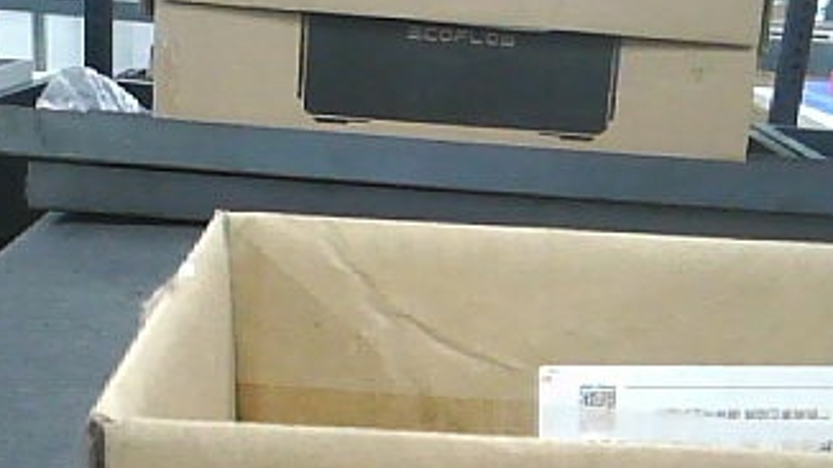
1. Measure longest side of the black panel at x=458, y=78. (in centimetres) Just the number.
24.1
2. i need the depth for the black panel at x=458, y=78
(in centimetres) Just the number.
97.3
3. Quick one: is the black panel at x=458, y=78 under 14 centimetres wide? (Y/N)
Y
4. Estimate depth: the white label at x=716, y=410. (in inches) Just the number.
14.1
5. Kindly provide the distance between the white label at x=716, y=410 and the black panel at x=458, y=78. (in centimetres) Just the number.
65.6
